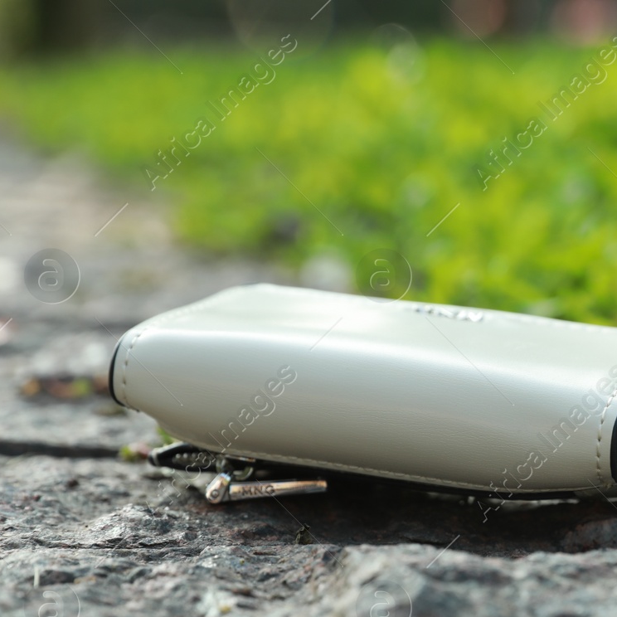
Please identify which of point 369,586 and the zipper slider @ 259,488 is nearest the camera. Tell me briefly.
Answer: The nearer one is point 369,586.
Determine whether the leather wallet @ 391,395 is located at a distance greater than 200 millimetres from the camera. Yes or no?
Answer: Yes
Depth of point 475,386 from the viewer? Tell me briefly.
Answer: It's roughly 334 millimetres from the lens.
